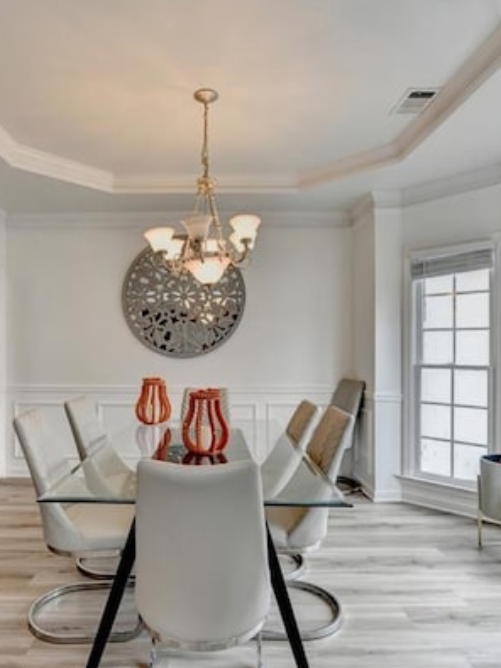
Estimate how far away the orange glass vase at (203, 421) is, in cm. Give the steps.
Edge pixels: (205, 388), (209, 461)
Real span ~ 36.3 cm
Span in pixels = sqrt((209 - 205)**2 + (461 - 388)**2) = 73 px
Focal length ~ 490 px
Depth = focal length * real span / span in pixels = 490 * 36.3 / 73 = 243.7 cm
